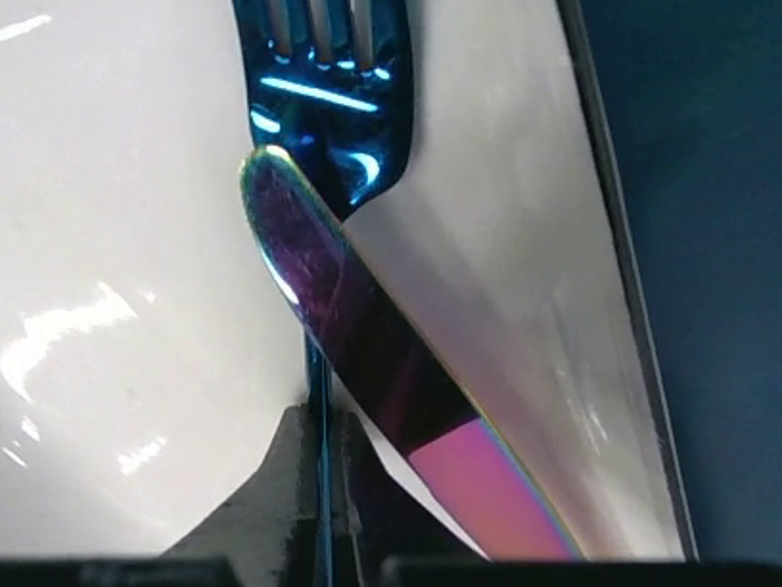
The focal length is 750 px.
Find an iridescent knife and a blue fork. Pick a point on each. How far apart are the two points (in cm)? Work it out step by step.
Iridescent knife: at (384, 376), depth ≈ 12.0 cm
Blue fork: at (336, 121), depth ≈ 10.5 cm
Difference across the image ≈ 3.7 cm
Depth difference = 12.0 − 10.5 = 1.5 cm
Total distance = √(difference across the image² + depth difference²) = √(3.7² + 1.5²) = 4.0 cm
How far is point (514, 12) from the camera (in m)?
0.099
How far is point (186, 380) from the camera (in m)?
0.144
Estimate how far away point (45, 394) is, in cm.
14.6
